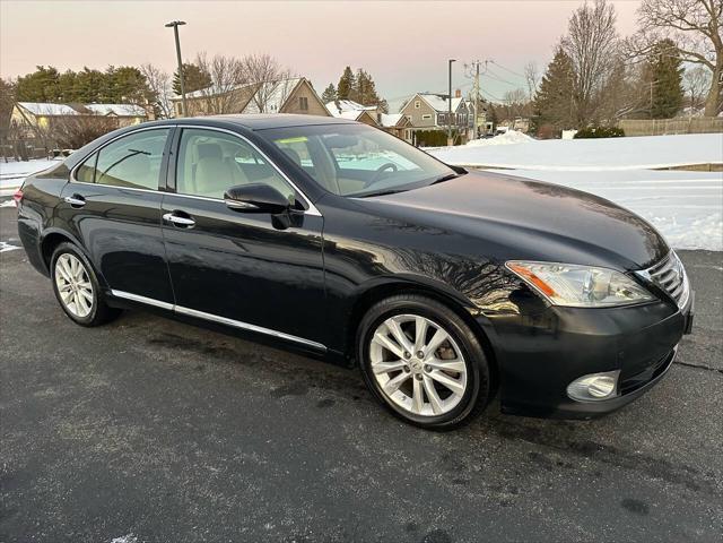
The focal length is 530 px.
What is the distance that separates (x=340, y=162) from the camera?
11.0 feet

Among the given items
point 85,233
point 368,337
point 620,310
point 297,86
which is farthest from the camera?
point 297,86

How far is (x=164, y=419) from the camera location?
293 cm

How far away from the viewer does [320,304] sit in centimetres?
282

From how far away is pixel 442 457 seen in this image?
2.49 metres

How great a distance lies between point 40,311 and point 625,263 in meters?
4.72

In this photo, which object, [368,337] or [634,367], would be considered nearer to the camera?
[634,367]

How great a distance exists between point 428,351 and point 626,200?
716 cm

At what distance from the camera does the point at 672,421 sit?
2670 millimetres

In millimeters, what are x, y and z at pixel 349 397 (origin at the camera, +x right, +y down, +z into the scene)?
(-69, 728, 3070)

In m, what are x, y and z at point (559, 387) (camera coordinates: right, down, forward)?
(0.86, 0.50, 2.31)

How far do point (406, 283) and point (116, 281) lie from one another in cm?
236

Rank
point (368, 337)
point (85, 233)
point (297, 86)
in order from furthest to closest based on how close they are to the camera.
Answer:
point (297, 86) > point (85, 233) > point (368, 337)

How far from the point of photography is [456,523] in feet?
6.85

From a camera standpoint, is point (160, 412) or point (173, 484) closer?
point (173, 484)

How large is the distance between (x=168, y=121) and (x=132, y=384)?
5.77 feet

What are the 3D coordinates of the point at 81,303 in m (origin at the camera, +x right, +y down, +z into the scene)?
(-2.23, 0.26, 4.24)

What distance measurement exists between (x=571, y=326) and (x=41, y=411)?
9.57 ft

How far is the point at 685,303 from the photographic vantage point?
2.56 metres

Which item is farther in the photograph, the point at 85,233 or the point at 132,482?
the point at 85,233

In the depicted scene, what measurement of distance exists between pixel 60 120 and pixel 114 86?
43.3m

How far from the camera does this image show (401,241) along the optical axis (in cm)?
254

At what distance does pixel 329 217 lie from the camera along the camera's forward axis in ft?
8.98
